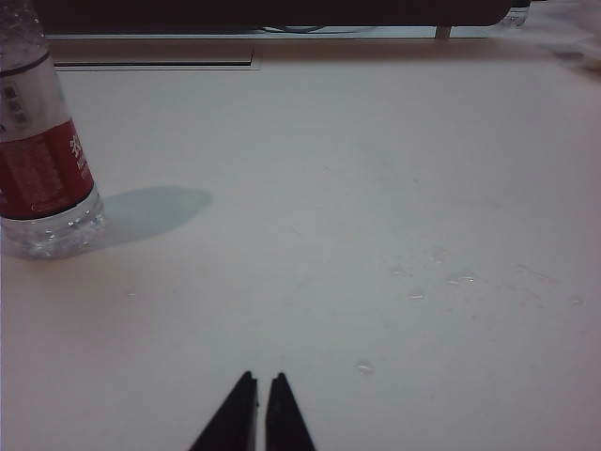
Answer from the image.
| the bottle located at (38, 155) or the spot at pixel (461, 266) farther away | the spot at pixel (461, 266) |
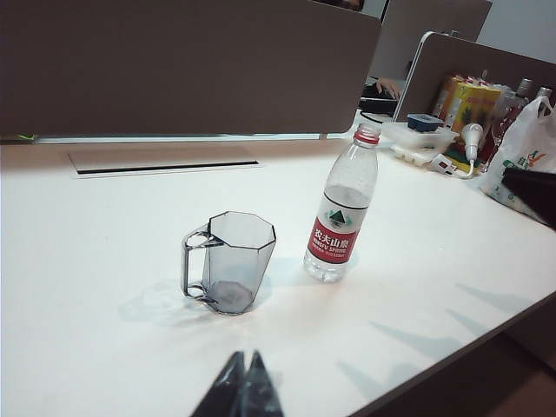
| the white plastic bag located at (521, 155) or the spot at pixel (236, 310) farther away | the white plastic bag located at (521, 155) |
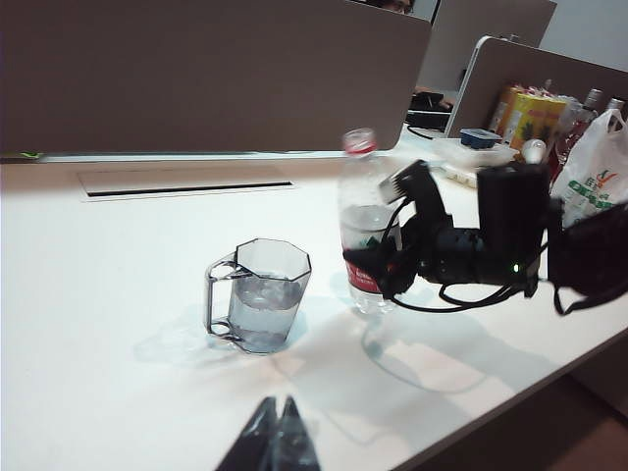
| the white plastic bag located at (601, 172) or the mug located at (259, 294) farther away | the white plastic bag |
